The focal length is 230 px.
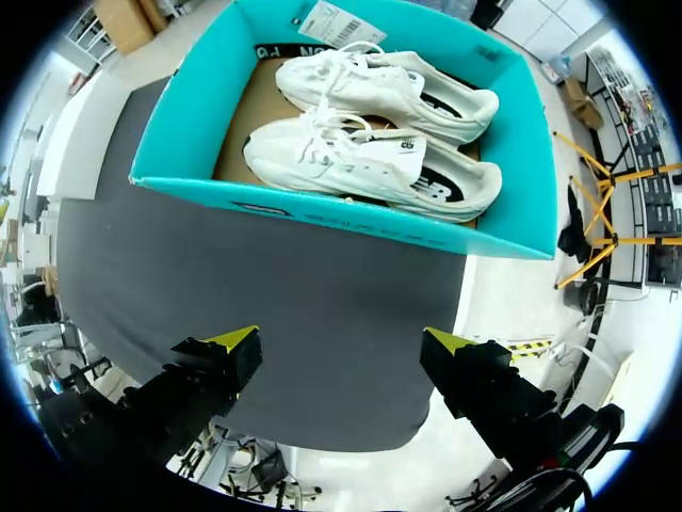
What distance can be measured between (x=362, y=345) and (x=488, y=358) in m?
0.250

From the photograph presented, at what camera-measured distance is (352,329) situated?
29.4 cm

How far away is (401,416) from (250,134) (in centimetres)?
47.5

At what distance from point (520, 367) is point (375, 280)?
1.707 metres

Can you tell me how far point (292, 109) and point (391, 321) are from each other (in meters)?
0.334

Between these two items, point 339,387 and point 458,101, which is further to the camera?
point 339,387

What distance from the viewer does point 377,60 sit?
193mm

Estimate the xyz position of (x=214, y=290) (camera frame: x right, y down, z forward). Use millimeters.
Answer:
(-187, 57, 290)

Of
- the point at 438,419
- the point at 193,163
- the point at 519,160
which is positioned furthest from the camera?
the point at 438,419

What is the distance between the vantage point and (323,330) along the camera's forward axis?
29.4 cm

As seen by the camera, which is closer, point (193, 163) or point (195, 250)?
point (193, 163)

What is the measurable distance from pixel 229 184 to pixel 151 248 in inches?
11.70

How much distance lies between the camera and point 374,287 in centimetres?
29.3

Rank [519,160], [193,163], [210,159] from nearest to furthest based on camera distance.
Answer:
[519,160], [193,163], [210,159]

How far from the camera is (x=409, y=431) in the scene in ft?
0.991

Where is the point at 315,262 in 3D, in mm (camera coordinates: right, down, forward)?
(-35, 14, 292)

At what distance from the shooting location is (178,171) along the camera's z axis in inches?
7.74

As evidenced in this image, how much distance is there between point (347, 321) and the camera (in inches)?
11.57

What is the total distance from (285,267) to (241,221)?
8.9cm

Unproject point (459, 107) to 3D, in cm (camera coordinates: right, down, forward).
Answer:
(15.8, -19.5, 23.0)

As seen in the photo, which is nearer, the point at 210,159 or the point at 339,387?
the point at 210,159

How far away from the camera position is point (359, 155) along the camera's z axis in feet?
0.613

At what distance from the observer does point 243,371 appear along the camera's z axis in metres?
0.084
